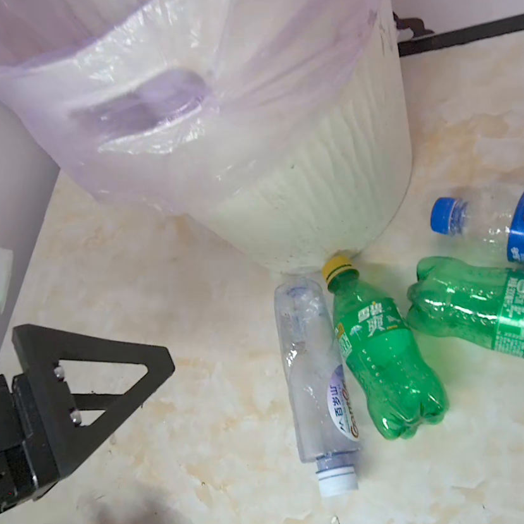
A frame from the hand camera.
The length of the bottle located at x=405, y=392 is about 163 millimetres.
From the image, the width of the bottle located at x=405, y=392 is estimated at 57 millimetres.
